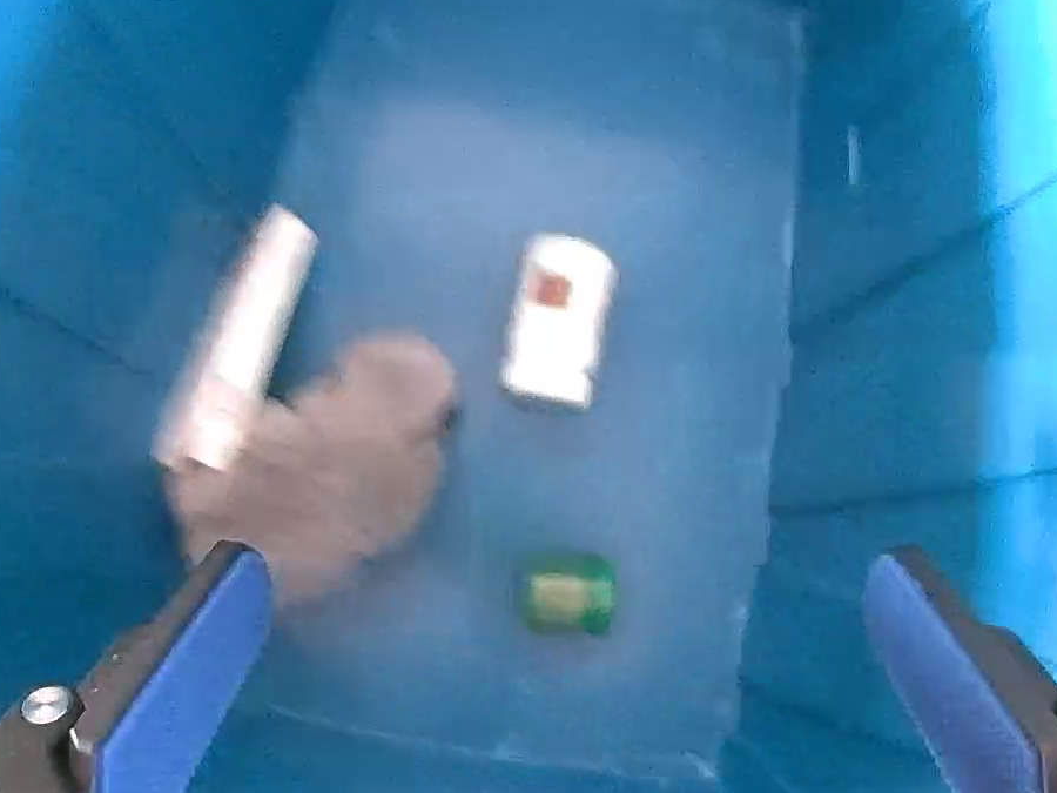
Query: Find a small green jar and give the pixel.
Result: (567,595)
Query: Locate a white pill bottle with one point.
Result: (558,321)
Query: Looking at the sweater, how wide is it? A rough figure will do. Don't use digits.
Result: Sweater not found.
